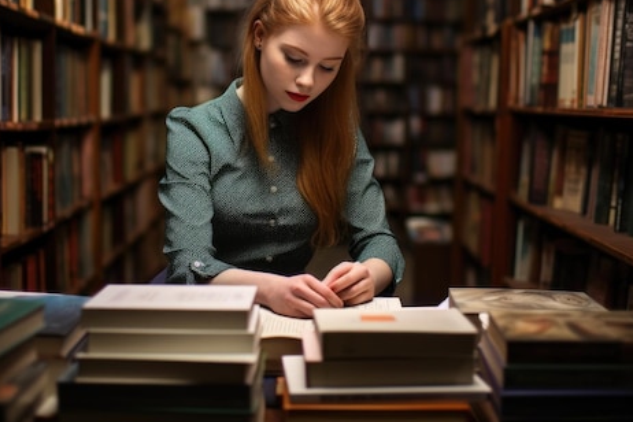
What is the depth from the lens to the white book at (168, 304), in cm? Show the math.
Opposite edges: (82, 306), (252, 306)
Physical span across the line of sight ≈ 19.7 cm
Span in pixels = 252 − 82 = 170 px
Focal length ≈ 680 px
Depth = focal length × physical span ÷ span in pixels = 680 × 19.7 ÷ 170 = 78.8 cm
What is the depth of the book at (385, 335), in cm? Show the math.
Opposite edges: (317, 332), (477, 331)
Physical span across the line of sight ≈ 18.6 cm
Span in pixels = √((477 − 317)² + (332 − 331)²) = 160 px
Depth = focal length × physical span ÷ span in pixels = 680 × 18.6 ÷ 160 = 79.1 cm
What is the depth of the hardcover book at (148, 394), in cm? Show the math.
Opposite edges: (58, 386), (261, 393)
Physical span across the line of sight ≈ 22.7 cm
Span in pixels = √((261 − 58)² + (393 − 386)²) = 203 px
Depth = focal length × physical span ÷ span in pixels = 680 × 22.7 ÷ 203 = 76.0 cm
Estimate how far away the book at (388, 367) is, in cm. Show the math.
Opposite edges: (304, 358), (474, 358)
Physical span across the line of sight ≈ 20.0 cm
Span in pixels = 474 − 304 = 170 px
Depth = focal length × physical span ÷ span in pixels = 680 × 20.0 ÷ 170 = 80.0 cm
